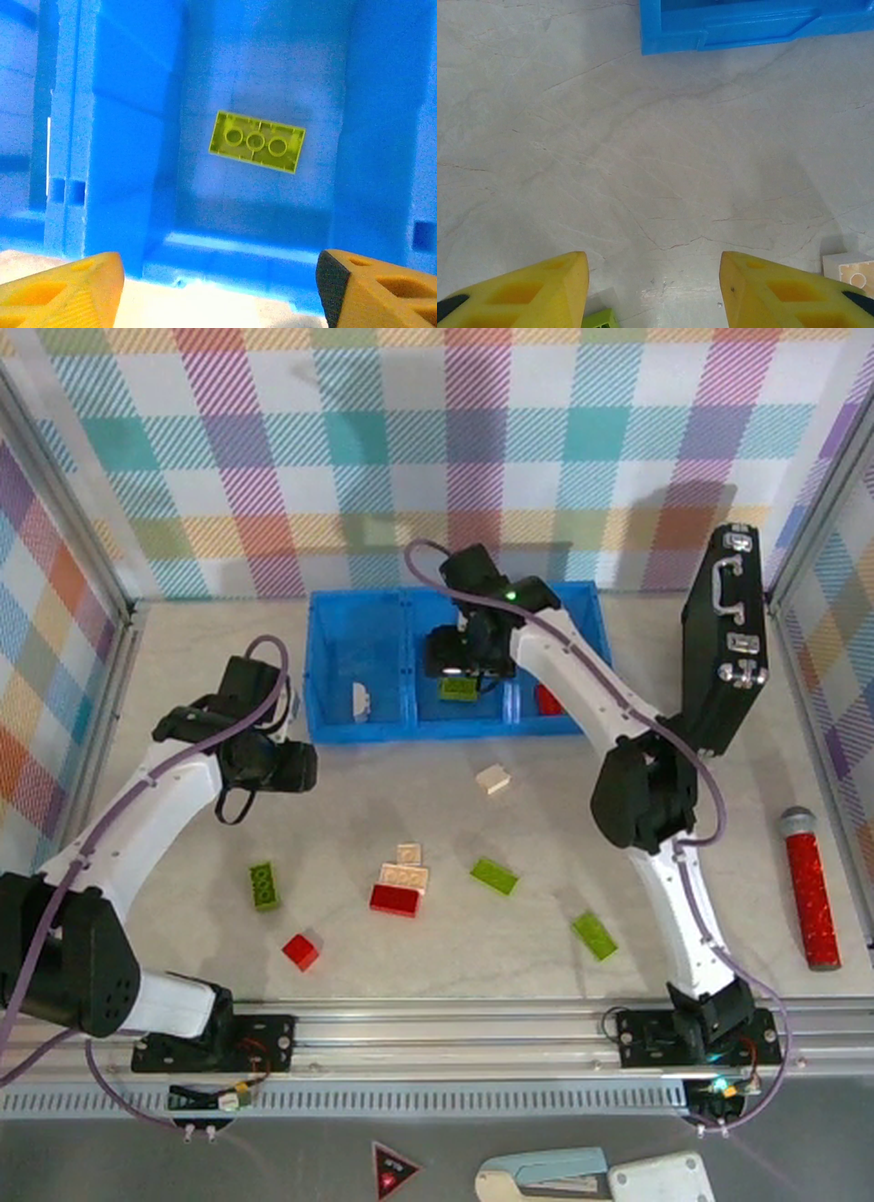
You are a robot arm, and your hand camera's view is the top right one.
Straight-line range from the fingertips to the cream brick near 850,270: 20.1 cm.
